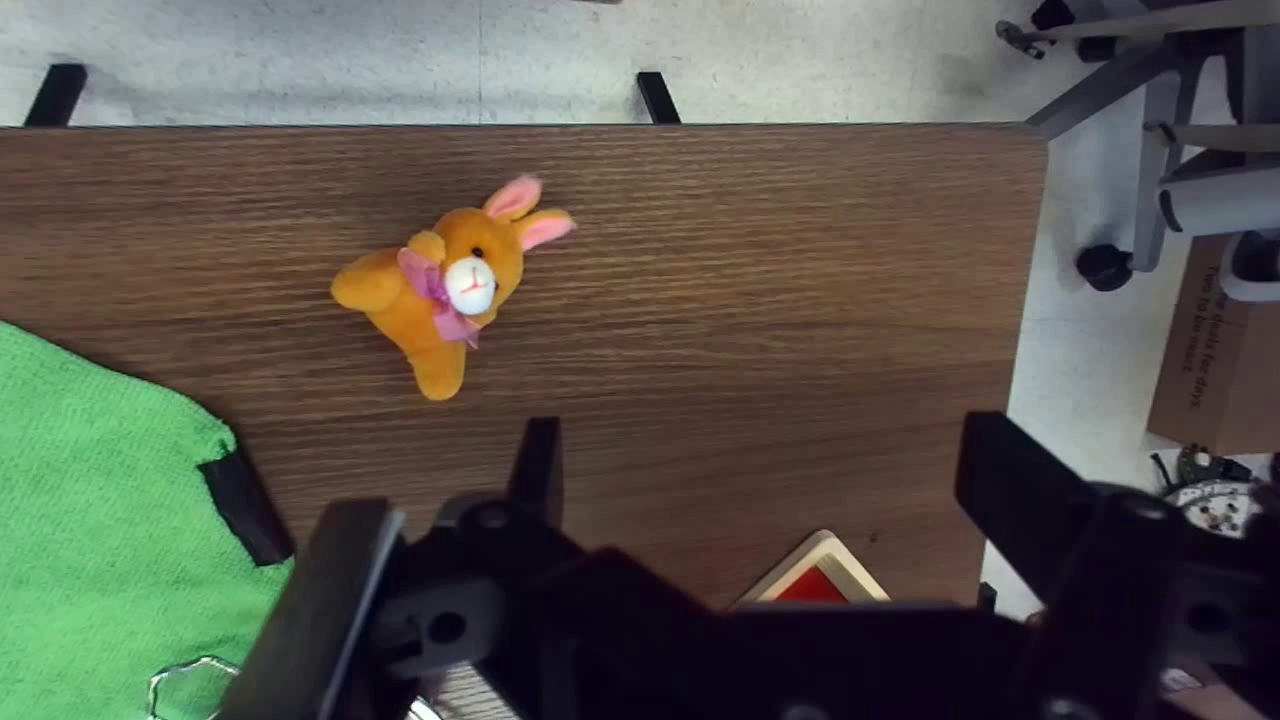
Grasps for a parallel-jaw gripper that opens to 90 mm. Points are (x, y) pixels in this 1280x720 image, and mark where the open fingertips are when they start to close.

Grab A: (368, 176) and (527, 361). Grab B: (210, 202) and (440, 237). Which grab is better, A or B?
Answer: A

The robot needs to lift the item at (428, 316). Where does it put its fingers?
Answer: [[420, 187], [521, 329]]

